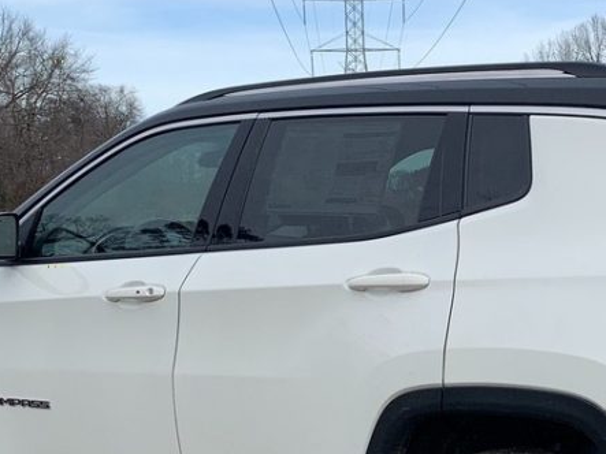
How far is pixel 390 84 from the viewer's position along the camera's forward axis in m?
3.81

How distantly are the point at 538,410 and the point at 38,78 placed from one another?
155ft

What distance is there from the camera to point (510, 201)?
10.6 ft

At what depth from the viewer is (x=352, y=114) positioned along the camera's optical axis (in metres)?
3.79

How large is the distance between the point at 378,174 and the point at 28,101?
44.7 m

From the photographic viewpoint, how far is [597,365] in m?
2.85

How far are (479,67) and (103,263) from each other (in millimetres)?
1540

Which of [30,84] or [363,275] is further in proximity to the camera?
[30,84]

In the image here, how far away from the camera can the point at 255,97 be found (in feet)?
13.6

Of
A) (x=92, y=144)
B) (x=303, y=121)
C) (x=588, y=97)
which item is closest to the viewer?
(x=588, y=97)

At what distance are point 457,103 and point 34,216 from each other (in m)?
1.88

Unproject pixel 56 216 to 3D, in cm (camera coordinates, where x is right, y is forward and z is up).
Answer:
(-95, 457, 4)

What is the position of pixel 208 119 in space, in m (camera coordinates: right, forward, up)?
(-0.34, 4.22, 0.39)

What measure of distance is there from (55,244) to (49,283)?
0.21m

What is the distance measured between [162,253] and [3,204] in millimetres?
32380

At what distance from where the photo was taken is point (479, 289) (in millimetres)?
3152

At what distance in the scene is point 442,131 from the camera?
11.5 feet

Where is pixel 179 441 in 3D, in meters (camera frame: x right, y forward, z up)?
(-0.41, 3.87, -0.72)

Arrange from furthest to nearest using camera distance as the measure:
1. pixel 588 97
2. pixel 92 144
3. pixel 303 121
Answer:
pixel 92 144 > pixel 303 121 > pixel 588 97

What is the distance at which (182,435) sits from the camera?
3854 mm

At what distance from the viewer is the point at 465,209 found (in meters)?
3.32

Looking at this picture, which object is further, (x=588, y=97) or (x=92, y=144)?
(x=92, y=144)
